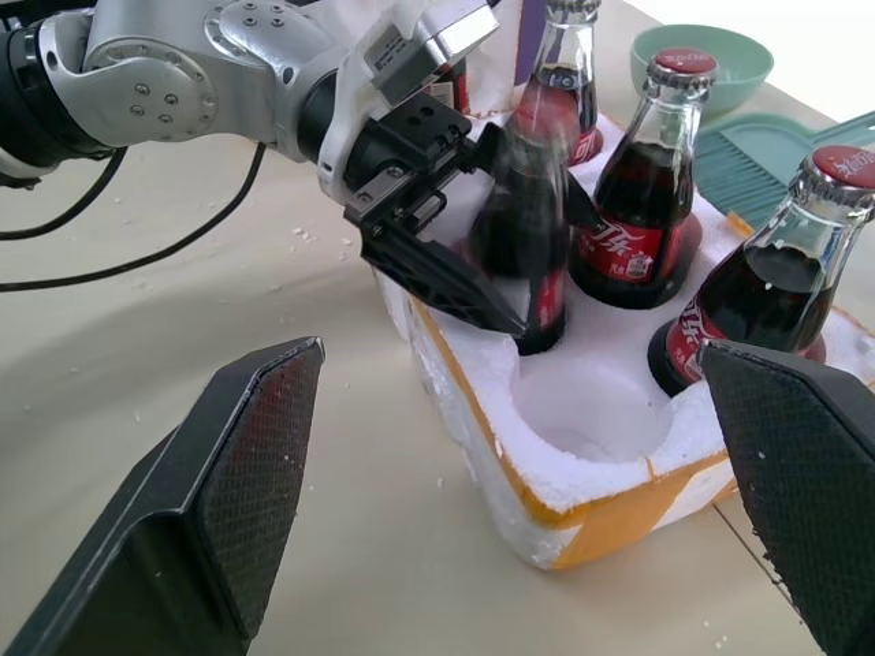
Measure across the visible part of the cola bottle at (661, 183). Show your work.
Real span ≈ 12.1 cm
Edges: (608, 304), (716, 61)
Span in the image = √((716 - 608)² + (304 - 61)²) = 266 px
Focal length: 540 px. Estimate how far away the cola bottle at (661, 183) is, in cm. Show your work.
Distance = focal length × real span / span in the image = 540 × 12.1 / 266 = 24.6 cm
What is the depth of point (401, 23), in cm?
17.3
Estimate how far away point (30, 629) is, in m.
0.049
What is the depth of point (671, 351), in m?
0.251
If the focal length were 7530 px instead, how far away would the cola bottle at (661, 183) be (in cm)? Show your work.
Distance = focal length × real span / span in the image = 7530 × 12.1 / 266 = 342.5 cm
